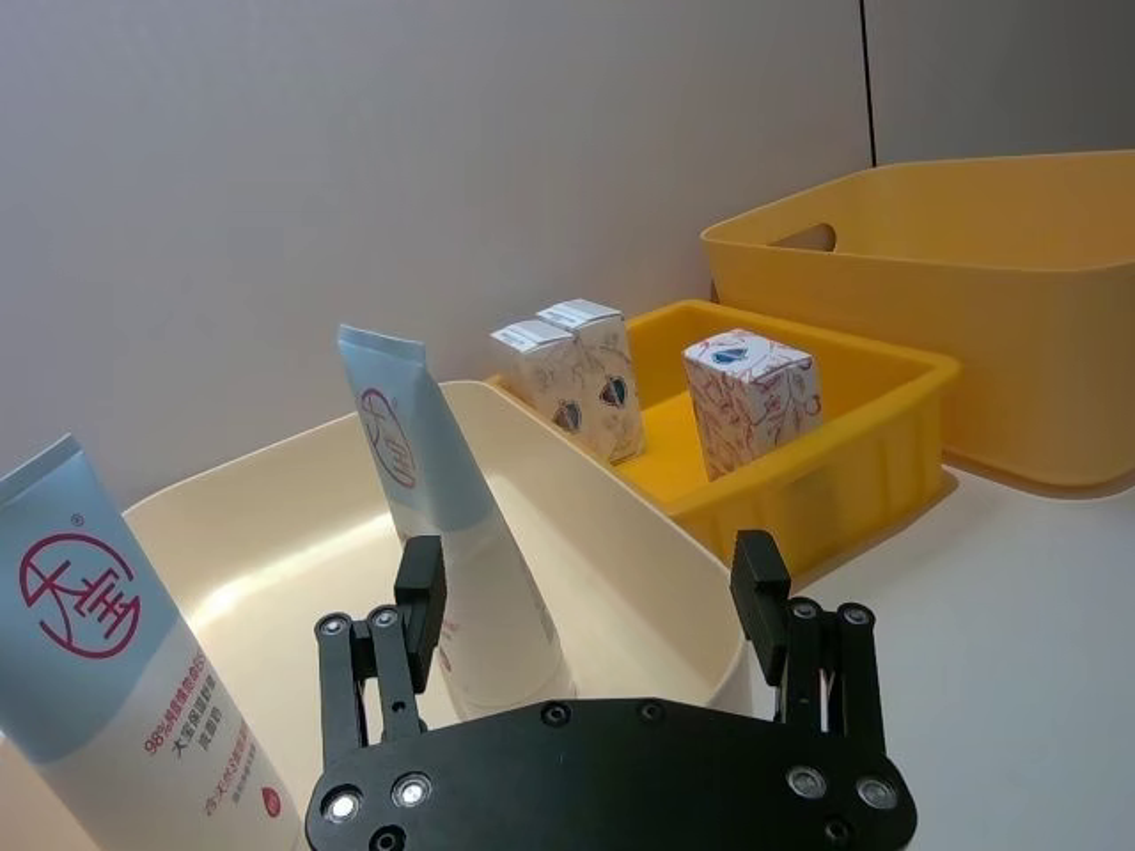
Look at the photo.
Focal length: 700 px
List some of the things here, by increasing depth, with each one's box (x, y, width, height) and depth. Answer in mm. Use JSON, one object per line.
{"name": "blue and white tube", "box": [0, 436, 305, 415], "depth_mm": 192}
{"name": "blue and white tube", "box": [339, 326, 236, 392], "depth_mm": 258}
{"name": "yellow plastic bin", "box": [702, 152, 433, 336], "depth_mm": 298}
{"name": "small white patterned box", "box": [683, 330, 140, 150], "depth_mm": 298}
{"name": "yellow plastic bin", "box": [614, 301, 344, 272], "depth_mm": 326}
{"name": "small white patterned box", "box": [491, 319, 103, 128], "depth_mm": 420}
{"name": "small white patterned box", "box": [537, 300, 107, 163], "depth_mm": 452}
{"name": "cream plastic bin", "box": [0, 383, 750, 468], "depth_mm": 457}

